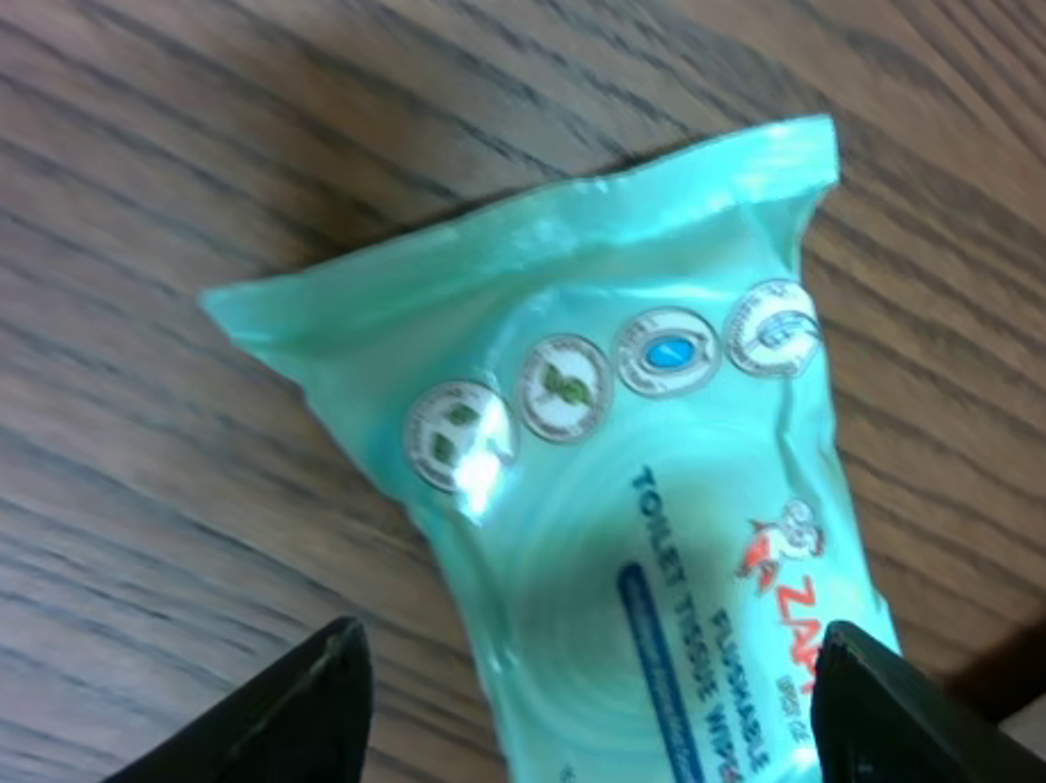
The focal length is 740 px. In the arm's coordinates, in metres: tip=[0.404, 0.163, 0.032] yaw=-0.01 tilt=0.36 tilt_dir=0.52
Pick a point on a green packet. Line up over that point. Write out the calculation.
Green packet: at (553, 357)
Where the gripper would land: (558, 604)
Error right in the picture ≈ 0.002 m
Error up in the picture ≈ 0.035 m
Picture right, in the arm's axes = (cos(yaw), sin(yaw)) = (cos(-0.01), sin(-0.01)) = (1.000, -0.010)
Picture up, in the arm's axes = (-sin(yaw), cos(yaw)) = (0.010, 1.000)
Move = error right × picture right + error up × picture up = 0.002 × (1.000, -0.010) + 0.035 × (0.010, 1.000) = (0.002, 0.035) m
New position = tip + move = (0.404, 0.163) + (0.002, 0.035) = (0.406, 0.198) m
Length of the move = √(0.002² + 0.035²) = 0.035 m
Already lined up (within 0.02 m)? 0.035 ≥ 0.02, so no
